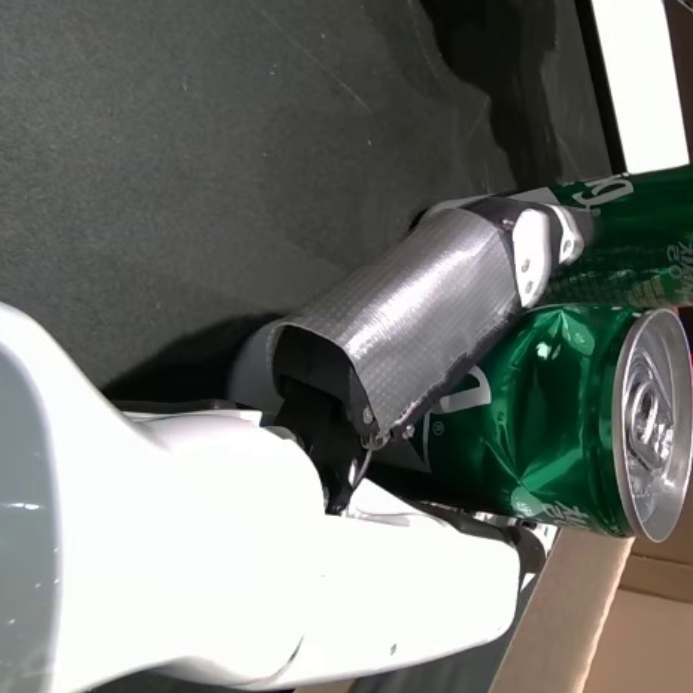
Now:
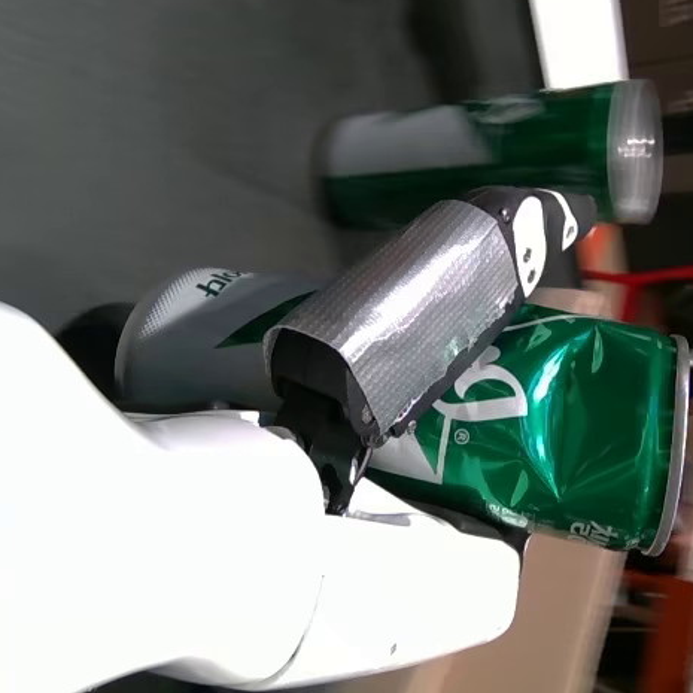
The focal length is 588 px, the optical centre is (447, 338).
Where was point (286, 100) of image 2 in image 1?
[386, 192]
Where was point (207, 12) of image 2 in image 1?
[320, 113]
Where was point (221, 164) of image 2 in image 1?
[324, 253]
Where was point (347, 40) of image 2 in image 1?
[442, 135]
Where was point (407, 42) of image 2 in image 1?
[495, 134]
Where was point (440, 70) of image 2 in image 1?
[525, 160]
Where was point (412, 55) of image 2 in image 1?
[499, 147]
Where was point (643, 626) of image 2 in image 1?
out of view
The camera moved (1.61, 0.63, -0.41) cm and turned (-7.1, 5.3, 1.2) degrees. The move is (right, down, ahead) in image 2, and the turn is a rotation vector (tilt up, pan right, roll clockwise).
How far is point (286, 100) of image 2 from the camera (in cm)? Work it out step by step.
Same point in image 1: (386, 192)
Lens distortion: small
Corrected for the turn = (386, 192) rotated by (7.1, -5.3, -1.2) degrees = (323, 111)
Disparity in x = 323 - 286 = 37 px
Pixels from centre = 323 - 447 = -124 px
Depth = (focal length * move right - pixels from centre * move ahead) / disparity = (588 * 1.61 - (-124) * (-0.41)) / 37 = (946.68 - 50.84) / 37 = 895.84 / 37 = 24.2 cm
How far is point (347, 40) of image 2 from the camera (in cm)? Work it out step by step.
Same point in image 1: (442, 135)
Lens distortion: small
Corrected for the turn = (442, 135) rotated by (7.1, -5.3, -1.2) degrees = (380, 49)
Disparity in x = 380 - 347 = 33 px
Pixels from centre = 380 - 447 = -67 px
Depth = (focal length * move right - pixels from centre * move ahead) / disparity = (588 * 1.61 - (-67) * (-0.41)) / 33 = (946.68 - 27.47) / 33 = 919.21 / 33 = 27.9 cm
